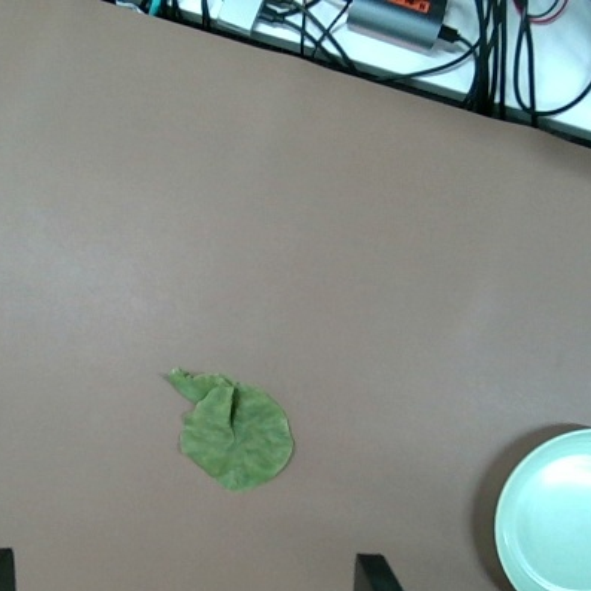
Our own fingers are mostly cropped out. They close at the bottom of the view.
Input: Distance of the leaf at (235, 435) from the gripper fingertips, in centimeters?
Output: 43.1 cm
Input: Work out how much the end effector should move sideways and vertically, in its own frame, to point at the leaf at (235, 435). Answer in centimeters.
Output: 2.4 cm right, 4.9 cm down
